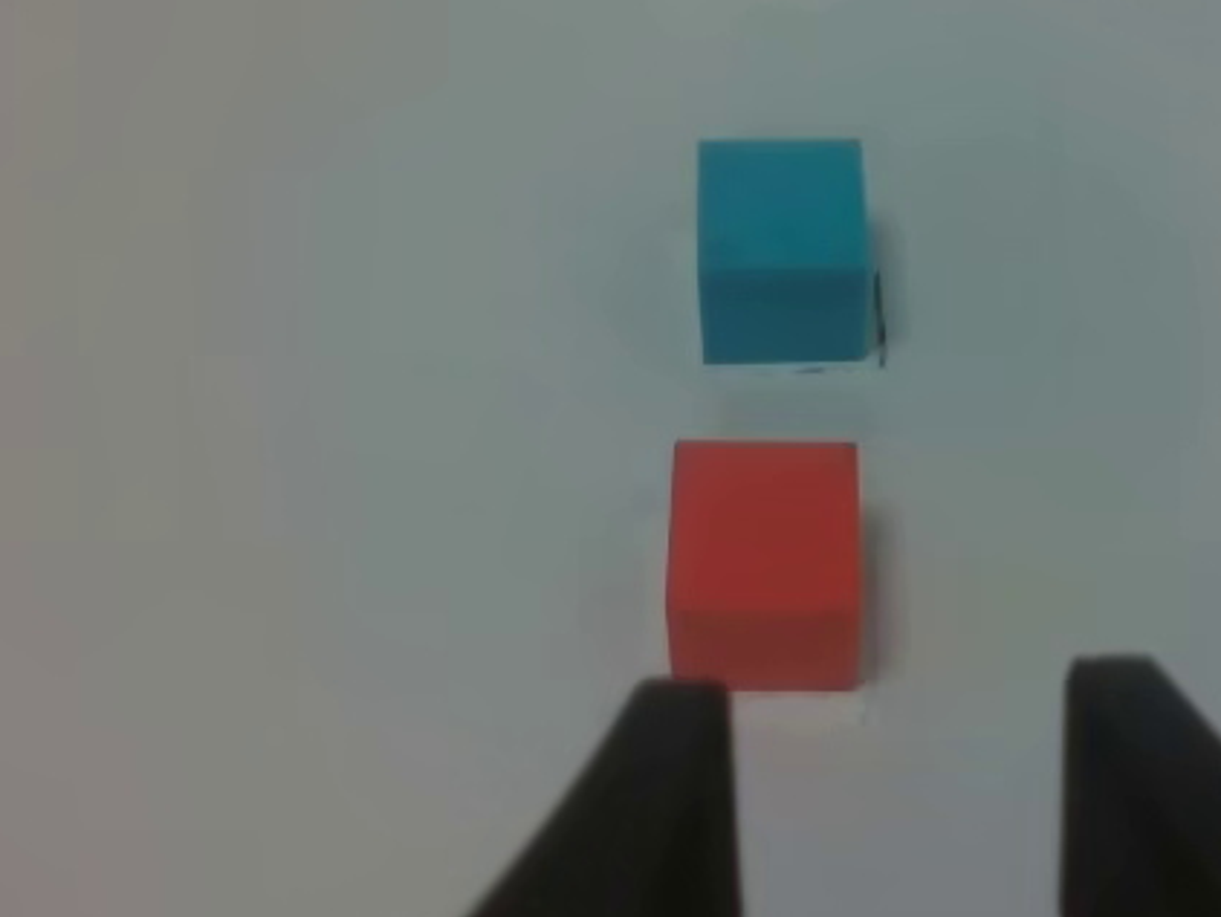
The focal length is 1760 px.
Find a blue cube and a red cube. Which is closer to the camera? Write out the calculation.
Blue cube: pixel (782, 250), depth: about 41.4 cm
Red cube: pixel (765, 559), depth: about 36.4 cm
Depths: 36.4 < 41.4
Closer: red cube
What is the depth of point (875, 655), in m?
0.39
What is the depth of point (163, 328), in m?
0.43
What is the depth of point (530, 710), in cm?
37.7
